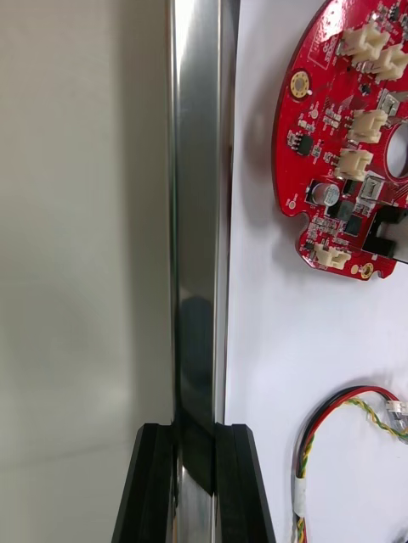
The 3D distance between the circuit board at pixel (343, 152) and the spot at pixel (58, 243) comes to 9.6 cm.
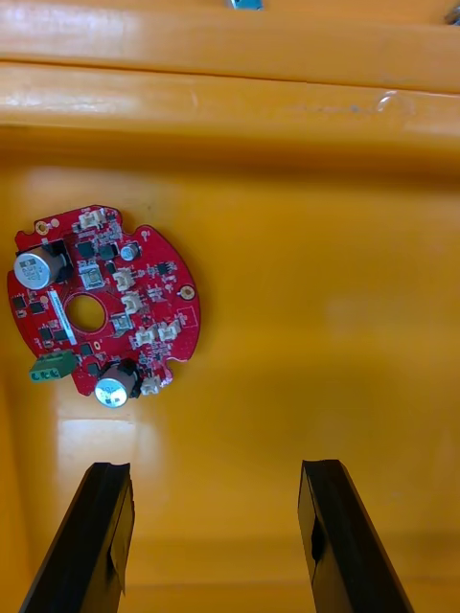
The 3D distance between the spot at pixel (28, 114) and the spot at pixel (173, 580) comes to 27.7 cm.
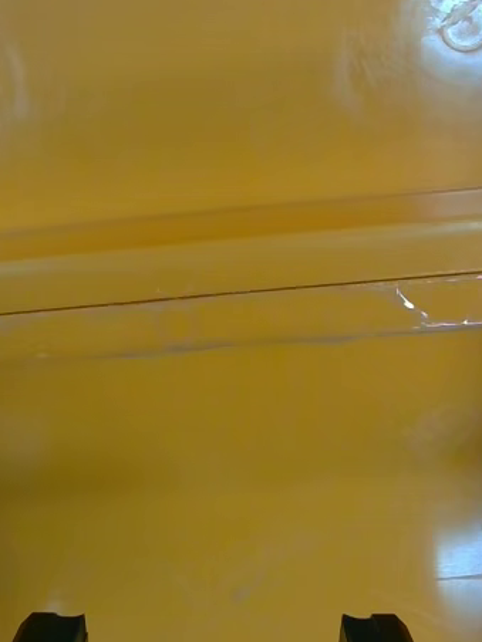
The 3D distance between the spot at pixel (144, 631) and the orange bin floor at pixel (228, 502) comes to 8.4 cm.
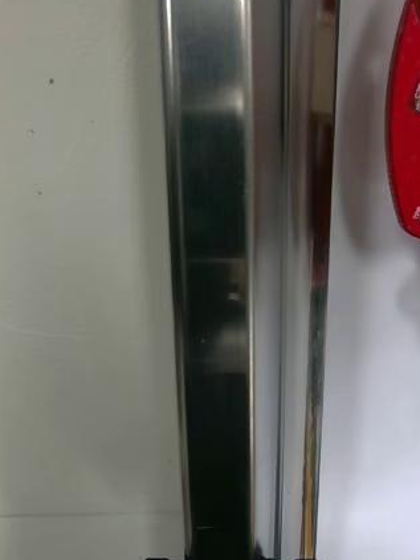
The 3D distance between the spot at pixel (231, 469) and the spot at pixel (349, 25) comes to 7.6 cm.
